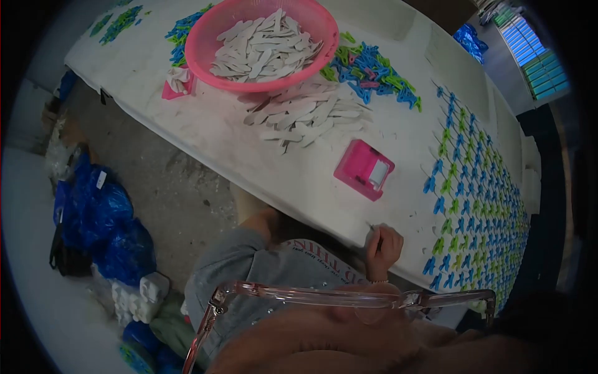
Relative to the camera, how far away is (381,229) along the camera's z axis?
38.4 centimetres

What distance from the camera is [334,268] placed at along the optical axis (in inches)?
12.00

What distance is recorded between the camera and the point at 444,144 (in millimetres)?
424

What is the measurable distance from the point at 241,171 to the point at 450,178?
0.570m

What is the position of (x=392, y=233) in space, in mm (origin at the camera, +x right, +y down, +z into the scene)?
(213, 91, 374)

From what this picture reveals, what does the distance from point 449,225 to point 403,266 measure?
18.2 cm

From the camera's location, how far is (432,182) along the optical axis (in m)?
0.415

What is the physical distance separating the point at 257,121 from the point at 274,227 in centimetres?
26.4

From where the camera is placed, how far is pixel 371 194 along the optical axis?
15.52 inches

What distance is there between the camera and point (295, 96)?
404 mm

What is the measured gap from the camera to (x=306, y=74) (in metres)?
0.320

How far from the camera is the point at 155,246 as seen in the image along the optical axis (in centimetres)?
117.2

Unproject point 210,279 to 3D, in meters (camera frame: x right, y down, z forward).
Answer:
(-0.095, 0.098, 0.184)

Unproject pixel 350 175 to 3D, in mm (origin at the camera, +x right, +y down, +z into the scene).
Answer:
(114, -35, 384)

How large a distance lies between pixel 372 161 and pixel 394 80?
0.254 metres

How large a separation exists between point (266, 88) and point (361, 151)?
233mm

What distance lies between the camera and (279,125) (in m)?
0.394
